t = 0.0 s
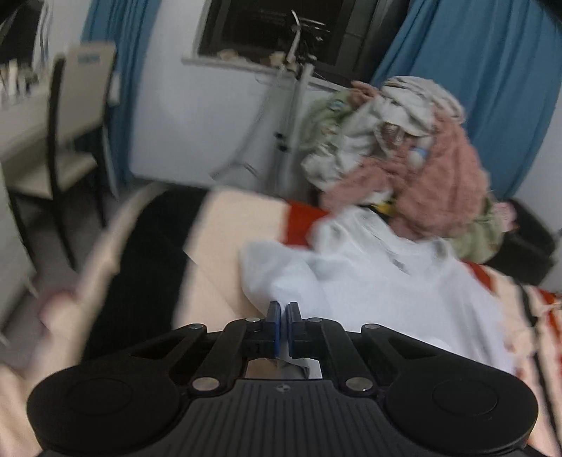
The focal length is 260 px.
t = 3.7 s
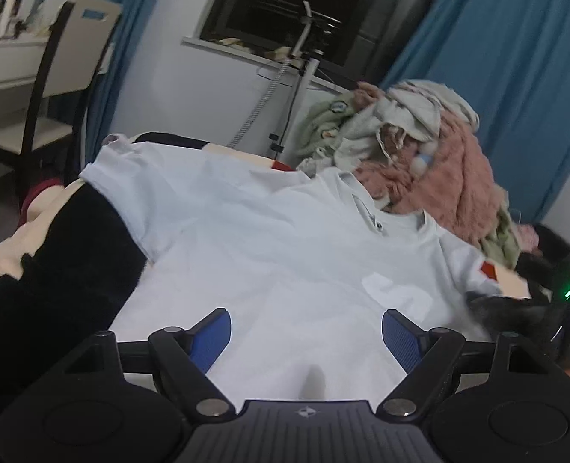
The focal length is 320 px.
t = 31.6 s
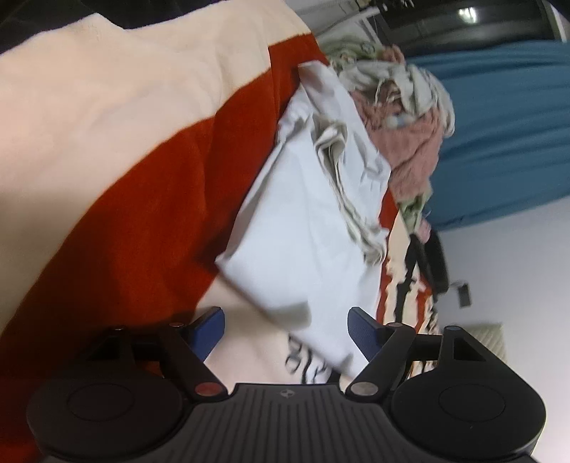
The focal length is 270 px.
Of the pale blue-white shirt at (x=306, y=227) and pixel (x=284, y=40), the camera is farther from pixel (x=284, y=40).
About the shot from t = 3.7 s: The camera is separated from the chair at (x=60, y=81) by 782 millimetres.
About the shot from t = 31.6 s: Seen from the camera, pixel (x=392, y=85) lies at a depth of 914 millimetres.
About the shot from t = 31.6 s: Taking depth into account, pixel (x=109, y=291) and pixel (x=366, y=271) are 303 millimetres apart.
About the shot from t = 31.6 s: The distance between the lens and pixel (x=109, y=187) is 97 millimetres.
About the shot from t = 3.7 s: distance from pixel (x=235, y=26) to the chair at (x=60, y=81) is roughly 994 millimetres
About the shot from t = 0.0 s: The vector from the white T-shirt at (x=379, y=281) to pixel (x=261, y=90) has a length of 1231 millimetres.
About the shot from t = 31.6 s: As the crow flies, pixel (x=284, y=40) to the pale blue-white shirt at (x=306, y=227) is 305 millimetres.
